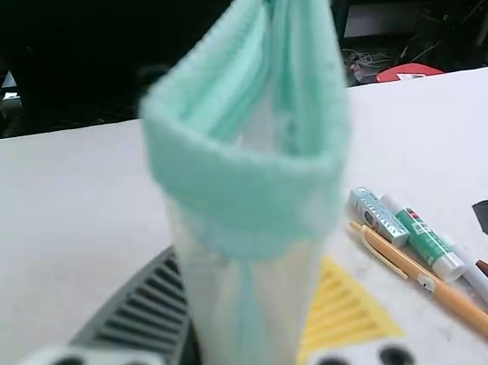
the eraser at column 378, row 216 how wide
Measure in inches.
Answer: 0.8
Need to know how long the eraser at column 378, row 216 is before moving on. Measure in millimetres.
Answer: 62
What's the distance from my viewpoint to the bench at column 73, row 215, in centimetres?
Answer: 32.5
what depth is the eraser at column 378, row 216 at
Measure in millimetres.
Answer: 322
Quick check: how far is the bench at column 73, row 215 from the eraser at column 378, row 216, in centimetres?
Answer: 24.7
